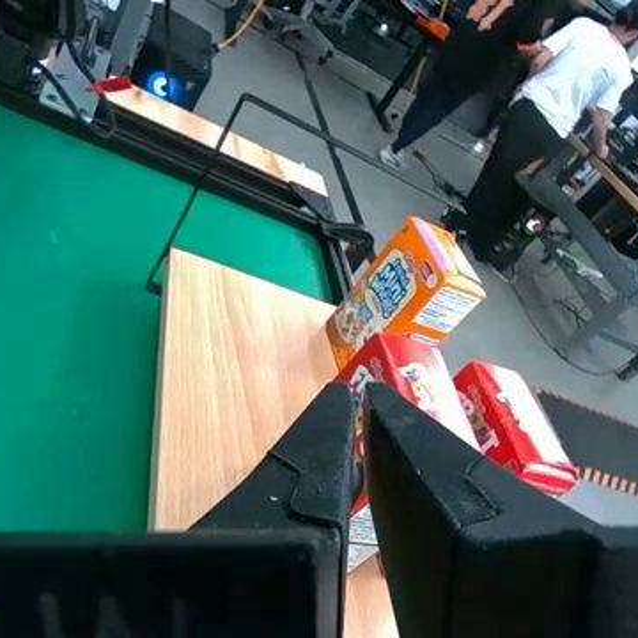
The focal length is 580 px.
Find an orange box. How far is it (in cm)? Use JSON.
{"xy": [417, 291], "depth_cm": 39.8}
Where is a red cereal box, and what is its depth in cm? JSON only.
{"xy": [397, 362], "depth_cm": 27.5}
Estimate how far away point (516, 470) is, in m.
0.279
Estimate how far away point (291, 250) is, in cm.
63.9
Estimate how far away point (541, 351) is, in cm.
307.9
